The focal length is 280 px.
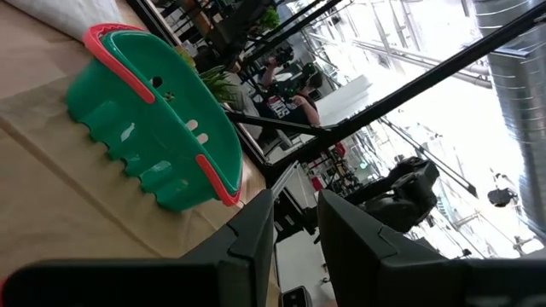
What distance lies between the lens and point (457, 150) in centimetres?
380.1

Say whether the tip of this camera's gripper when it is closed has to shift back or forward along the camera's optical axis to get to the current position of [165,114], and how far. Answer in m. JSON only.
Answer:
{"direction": "forward", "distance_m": 0.154}

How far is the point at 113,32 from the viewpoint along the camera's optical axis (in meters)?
0.27

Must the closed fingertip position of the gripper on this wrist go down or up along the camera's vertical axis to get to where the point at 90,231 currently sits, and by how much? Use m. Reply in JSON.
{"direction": "down", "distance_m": 0.046}

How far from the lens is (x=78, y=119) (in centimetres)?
28.5

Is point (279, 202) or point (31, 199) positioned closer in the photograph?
point (31, 199)

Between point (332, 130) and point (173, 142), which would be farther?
point (332, 130)

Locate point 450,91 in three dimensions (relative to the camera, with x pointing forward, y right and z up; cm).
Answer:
(348.0, 223.7, 81.9)

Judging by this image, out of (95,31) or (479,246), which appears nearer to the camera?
(95,31)

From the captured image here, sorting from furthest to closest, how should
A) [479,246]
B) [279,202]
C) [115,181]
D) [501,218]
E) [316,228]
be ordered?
[479,246], [501,218], [316,228], [279,202], [115,181]

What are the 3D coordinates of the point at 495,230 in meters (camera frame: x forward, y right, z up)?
(3.591, 2.897, -0.980)

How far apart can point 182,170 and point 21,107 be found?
14.8 cm

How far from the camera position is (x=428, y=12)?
340.0 cm

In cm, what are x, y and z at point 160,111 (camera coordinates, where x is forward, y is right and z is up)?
(26.2, -10.8, 4.3)

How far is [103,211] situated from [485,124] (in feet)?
12.89

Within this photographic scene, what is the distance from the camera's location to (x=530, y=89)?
215.0 centimetres

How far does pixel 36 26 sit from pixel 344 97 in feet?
13.40

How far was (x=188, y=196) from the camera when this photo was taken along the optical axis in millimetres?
319

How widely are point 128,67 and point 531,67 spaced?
281.6 cm

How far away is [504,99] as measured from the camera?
7.835 ft

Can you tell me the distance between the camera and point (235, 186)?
0.35m

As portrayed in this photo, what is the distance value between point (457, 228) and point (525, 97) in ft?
8.18

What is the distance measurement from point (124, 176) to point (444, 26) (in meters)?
4.01

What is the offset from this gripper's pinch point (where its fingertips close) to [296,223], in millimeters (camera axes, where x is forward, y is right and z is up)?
(841, 64, -214)

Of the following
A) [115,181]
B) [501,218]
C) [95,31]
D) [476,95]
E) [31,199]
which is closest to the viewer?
[31,199]

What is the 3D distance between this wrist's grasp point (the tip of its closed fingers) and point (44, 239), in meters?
0.20

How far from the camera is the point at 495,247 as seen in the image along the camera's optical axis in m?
3.68
